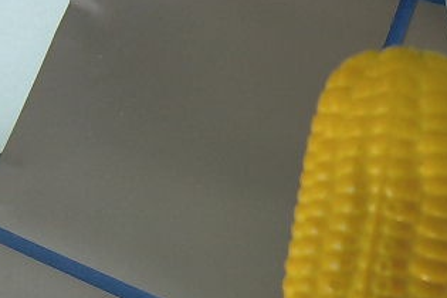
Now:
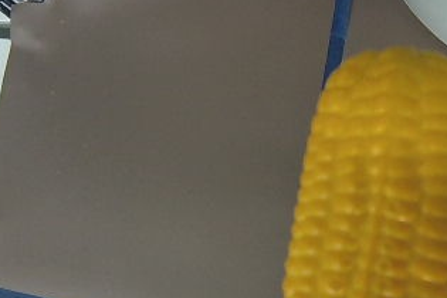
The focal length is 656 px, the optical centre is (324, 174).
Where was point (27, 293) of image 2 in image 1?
[36, 242]
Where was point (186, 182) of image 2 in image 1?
[211, 169]
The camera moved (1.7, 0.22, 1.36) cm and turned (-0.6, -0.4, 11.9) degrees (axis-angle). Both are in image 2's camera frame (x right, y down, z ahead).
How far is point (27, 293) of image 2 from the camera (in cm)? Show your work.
Same point in image 1: (36, 242)
Lens distortion: small
With the camera's turn undone = (36, 242) rotated by (0.6, 0.4, -11.9) degrees = (61, 292)
Parallax in x = 61 - 27 = 34 px
Pixels from centre = 61 - 324 = -263 px
Depth = (focal length * move right - pixels from centre * move ahead) / parallax = (656 * 1.7 - (-263) * 1.36) / 34 = (1115.2 - (-357.68)) / 34 = 1472.88 / 34 = 43.3 cm
